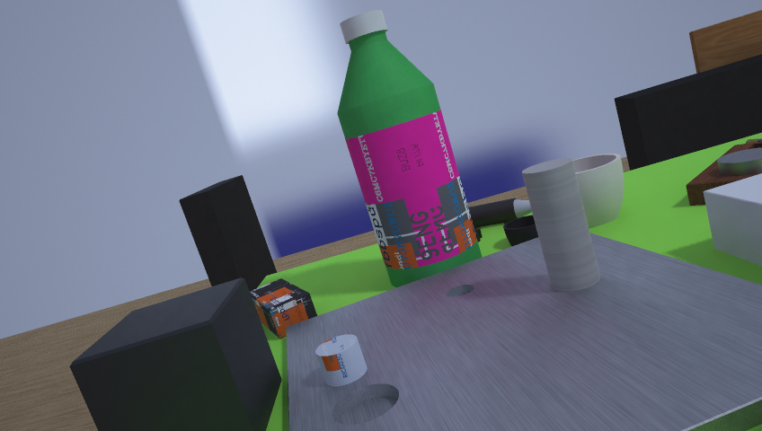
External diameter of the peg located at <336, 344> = 0.021m
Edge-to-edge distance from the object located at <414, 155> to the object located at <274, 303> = 0.060m
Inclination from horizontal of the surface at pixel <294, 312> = 90 degrees
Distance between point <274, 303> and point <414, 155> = 0.135m
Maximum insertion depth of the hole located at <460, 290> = 0.004m
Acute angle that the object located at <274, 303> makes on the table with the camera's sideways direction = 63 degrees
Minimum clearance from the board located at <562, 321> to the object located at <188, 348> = 0.005m
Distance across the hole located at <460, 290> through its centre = 0.017m
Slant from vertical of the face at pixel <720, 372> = 90 degrees
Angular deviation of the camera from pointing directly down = 79 degrees
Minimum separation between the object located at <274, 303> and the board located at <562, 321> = 0.006m
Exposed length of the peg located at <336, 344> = 0.016m
